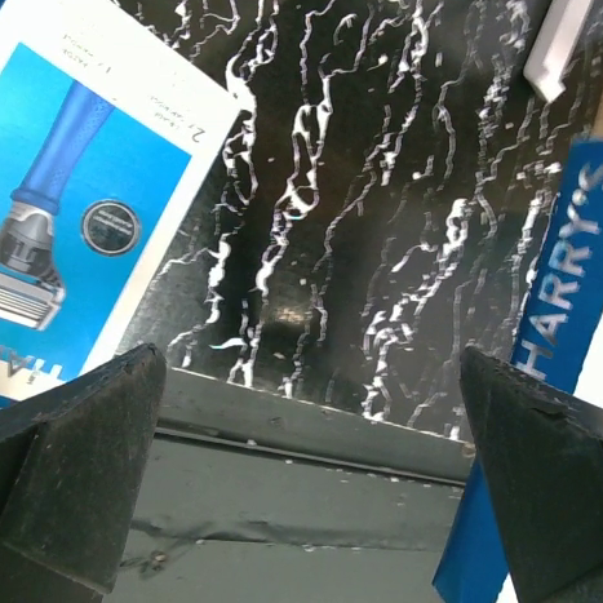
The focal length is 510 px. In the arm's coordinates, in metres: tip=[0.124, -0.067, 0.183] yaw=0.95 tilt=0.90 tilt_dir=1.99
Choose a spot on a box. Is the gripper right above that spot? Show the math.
Box: at (66, 141)
Spot straight below the gripper: (154, 297)
Error right in the image ≈ -0.048 m
Error up in the image ≈ 0.080 m
Image right, in the arm's axes = (cos(yaw), sin(yaw)) = (cos(0.95), sin(0.95)) = (0.582, 0.813)
Image up, in the arm's axes = (-sin(yaw), cos(yaw)) = (-0.813, 0.582)
Move = error right × image right + error up × image up = -0.048 × (0.582, 0.813) + 0.080 × (-0.813, 0.582) = (-0.093, 0.008) m
Target = tip + move = (0.124, -0.067) + (-0.093, 0.008) = (0.031, -0.059) m
Length of the move = √((-0.093)² + 0.008²) = 0.093 m
Lined up (within 0.02 m)? 0.093 ≥ 0.02, so no
